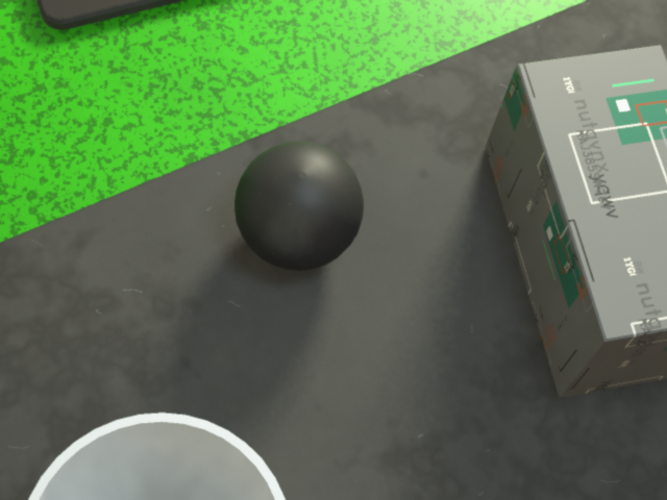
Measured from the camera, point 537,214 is 516 mm away.
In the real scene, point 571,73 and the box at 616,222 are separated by 72 mm, point to point.
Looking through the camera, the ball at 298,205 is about 496 mm away.
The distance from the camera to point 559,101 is 506 mm.
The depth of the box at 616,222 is 483 mm.
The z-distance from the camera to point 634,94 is 510 mm.
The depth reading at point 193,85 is 579 mm.
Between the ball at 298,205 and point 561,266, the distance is 112 mm.
